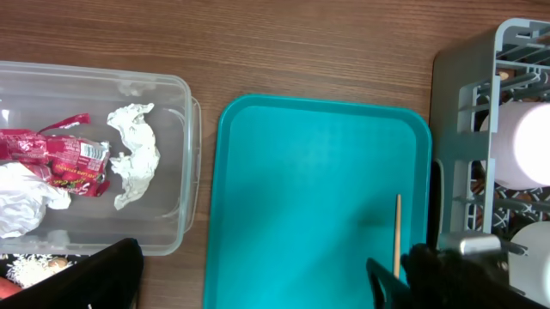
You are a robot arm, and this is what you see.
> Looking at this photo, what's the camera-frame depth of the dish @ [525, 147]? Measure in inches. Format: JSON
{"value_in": 12.8}
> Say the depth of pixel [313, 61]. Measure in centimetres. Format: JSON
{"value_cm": 40.6}
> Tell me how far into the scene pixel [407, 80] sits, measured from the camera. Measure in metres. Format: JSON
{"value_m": 0.418}
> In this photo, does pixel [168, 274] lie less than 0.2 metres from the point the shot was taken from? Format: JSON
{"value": false}
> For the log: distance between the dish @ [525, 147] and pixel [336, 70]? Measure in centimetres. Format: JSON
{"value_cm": 25.0}
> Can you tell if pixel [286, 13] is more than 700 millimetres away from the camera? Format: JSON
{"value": false}
